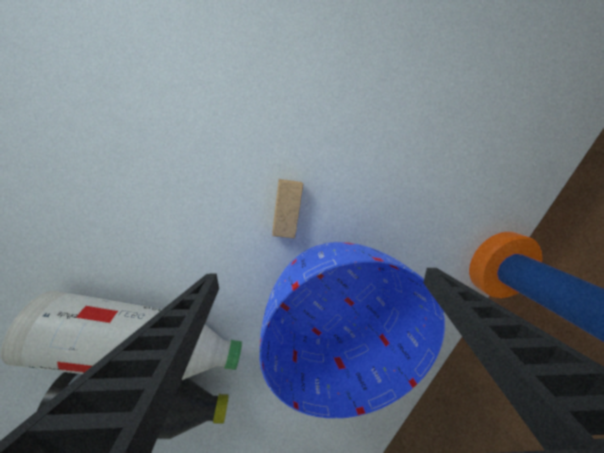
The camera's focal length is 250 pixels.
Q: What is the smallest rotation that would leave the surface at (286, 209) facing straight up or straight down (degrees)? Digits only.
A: 0
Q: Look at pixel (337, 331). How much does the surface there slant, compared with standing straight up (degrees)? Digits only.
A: 89
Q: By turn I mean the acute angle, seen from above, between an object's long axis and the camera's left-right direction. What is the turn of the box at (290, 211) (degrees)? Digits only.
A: 81
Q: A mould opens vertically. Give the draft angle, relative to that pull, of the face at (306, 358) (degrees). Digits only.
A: 16
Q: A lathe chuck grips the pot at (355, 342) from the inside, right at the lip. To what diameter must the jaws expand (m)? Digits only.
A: 0.175
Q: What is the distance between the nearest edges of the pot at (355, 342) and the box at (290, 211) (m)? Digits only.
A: 0.018
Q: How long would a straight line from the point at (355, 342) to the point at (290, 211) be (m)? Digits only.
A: 0.199
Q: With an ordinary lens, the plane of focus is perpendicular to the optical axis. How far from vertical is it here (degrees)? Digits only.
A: 71
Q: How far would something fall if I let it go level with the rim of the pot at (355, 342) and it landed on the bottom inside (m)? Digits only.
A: 0.091
